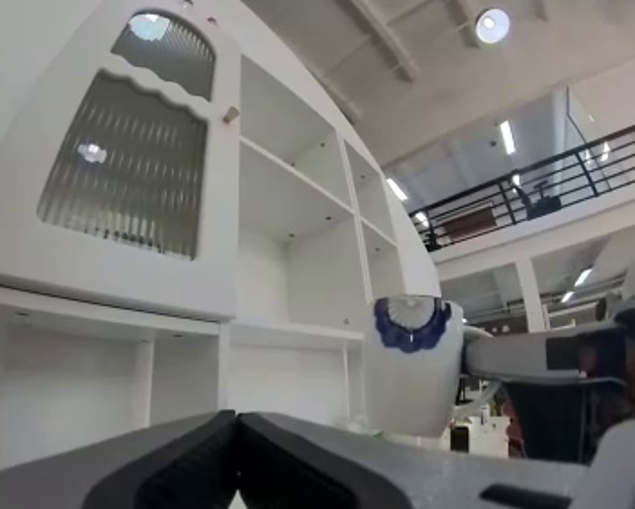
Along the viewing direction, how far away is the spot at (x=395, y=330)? 18.8 centimeters
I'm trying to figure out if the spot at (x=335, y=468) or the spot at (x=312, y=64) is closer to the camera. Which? The spot at (x=335, y=468)
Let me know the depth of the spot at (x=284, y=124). 81.9 centimeters
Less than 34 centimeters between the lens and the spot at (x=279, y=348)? No
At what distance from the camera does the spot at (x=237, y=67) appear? 51.3 centimeters
